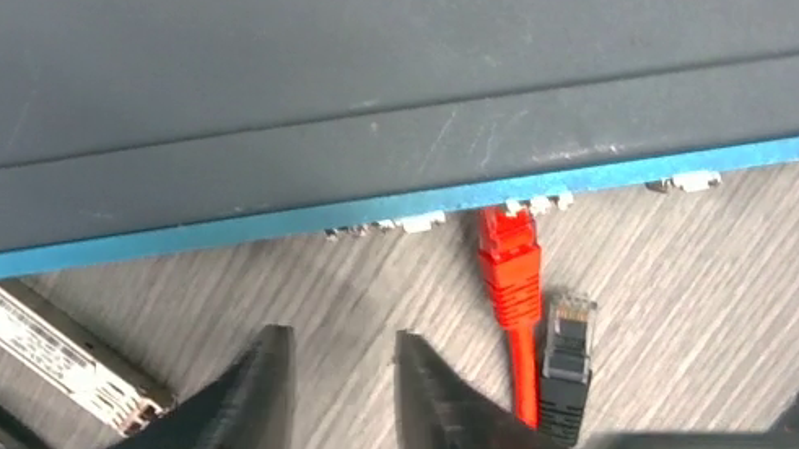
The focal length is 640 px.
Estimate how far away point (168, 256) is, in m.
0.166
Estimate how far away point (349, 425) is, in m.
0.182
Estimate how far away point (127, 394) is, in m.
0.164
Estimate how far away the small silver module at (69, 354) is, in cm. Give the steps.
Physical size ≈ 1.5 cm
Opposite edges: (50, 381), (87, 331)
Apparent size = √((87 - 50)² + (381 - 331)²) = 62 px
Depth = focal length · physical size / apparent size = 640 · 1.5 / 62 = 15.5 cm
